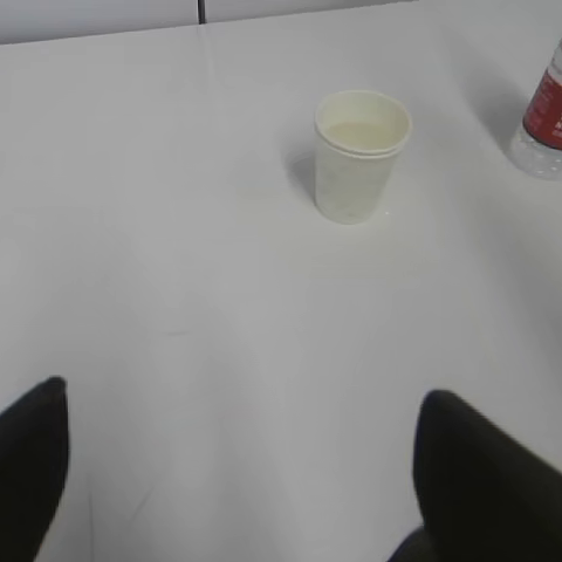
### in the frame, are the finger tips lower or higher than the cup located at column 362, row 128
lower

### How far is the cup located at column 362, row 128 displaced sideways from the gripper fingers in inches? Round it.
right 4 inches

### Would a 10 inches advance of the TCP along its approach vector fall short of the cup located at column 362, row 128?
yes

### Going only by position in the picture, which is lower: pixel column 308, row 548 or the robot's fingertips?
pixel column 308, row 548

